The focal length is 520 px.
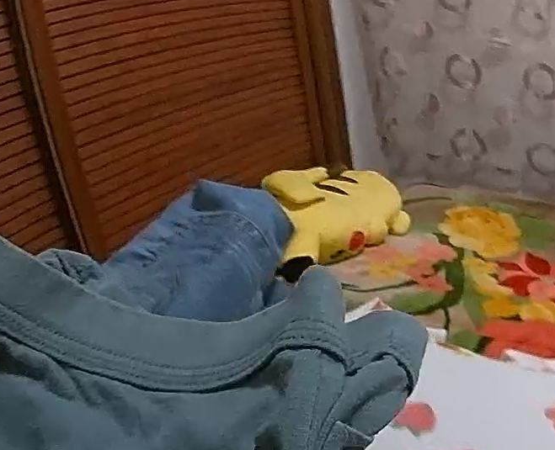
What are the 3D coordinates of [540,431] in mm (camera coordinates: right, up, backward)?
(181, -135, -310)

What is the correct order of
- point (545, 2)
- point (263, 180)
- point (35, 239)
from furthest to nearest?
point (545, 2)
point (263, 180)
point (35, 239)

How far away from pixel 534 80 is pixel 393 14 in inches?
24.95

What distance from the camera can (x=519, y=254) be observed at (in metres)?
1.092

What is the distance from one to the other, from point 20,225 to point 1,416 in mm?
748

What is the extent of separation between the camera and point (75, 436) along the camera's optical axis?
6.18 inches

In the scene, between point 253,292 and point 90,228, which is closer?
point 253,292

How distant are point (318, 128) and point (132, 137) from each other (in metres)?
0.580

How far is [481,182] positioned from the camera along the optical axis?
2.072 meters

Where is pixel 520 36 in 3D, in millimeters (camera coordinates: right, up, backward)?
(883, 751, -1757)

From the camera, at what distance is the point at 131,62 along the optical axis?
924 millimetres

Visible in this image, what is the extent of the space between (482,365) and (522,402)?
0.053m

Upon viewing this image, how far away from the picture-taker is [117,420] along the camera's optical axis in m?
0.159

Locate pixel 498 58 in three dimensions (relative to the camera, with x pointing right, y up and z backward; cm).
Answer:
(82.4, 67.6, -184.5)

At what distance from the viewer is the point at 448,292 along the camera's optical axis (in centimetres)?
98.2

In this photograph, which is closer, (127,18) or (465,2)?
(127,18)

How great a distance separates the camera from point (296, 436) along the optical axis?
0.119 meters

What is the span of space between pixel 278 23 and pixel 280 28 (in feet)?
0.046

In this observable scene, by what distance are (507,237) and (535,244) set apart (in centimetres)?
6.9

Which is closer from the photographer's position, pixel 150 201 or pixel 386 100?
pixel 150 201

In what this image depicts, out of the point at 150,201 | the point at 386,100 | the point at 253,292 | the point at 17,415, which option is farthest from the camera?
the point at 386,100

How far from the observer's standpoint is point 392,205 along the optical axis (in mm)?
1258

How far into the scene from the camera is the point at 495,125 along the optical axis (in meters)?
1.951
